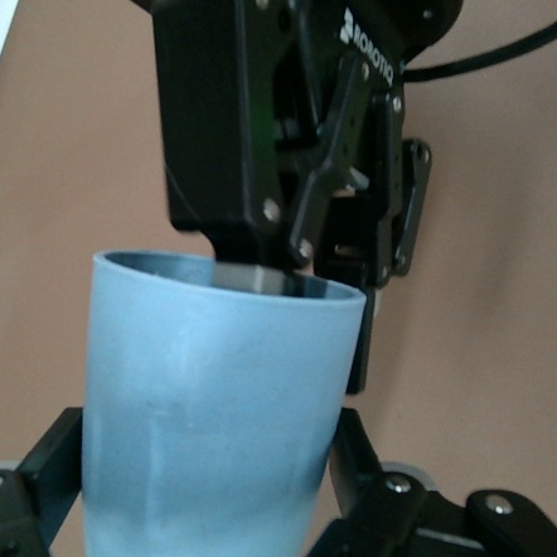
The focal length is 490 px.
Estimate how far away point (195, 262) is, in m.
0.161
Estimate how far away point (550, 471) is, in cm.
39.2
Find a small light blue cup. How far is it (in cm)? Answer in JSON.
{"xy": [217, 383], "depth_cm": 10.7}
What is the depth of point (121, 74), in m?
0.503
